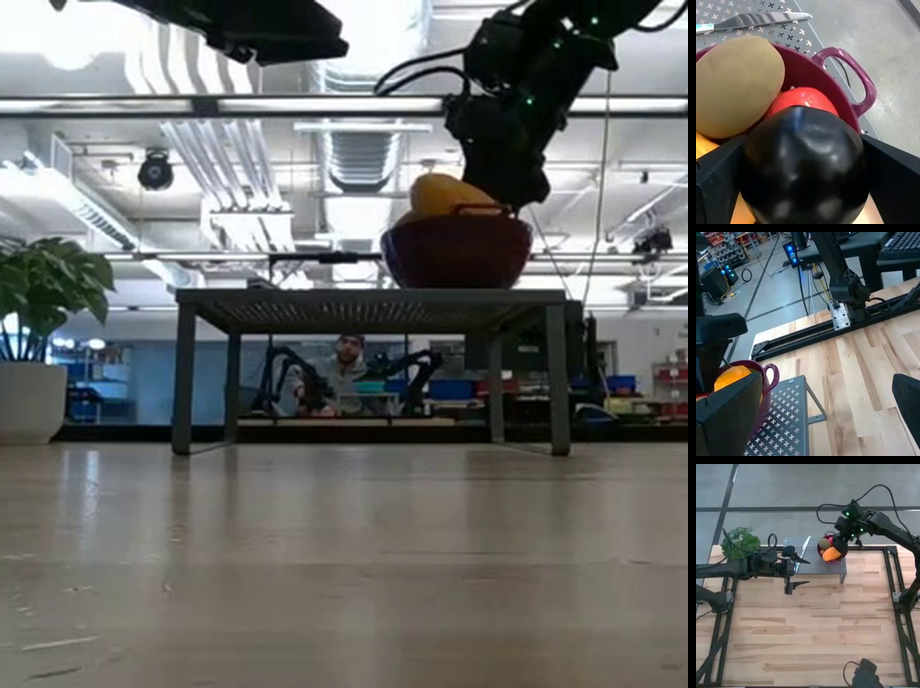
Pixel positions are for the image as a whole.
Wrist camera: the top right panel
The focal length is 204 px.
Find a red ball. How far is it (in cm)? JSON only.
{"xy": [801, 99], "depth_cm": 12.6}
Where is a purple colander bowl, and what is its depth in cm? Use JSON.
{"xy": [823, 70], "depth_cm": 14.0}
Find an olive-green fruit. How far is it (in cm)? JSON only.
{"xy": [732, 84], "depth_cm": 11.1}
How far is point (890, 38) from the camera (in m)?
1.34
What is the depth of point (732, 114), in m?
0.12
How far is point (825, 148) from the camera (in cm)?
7.3
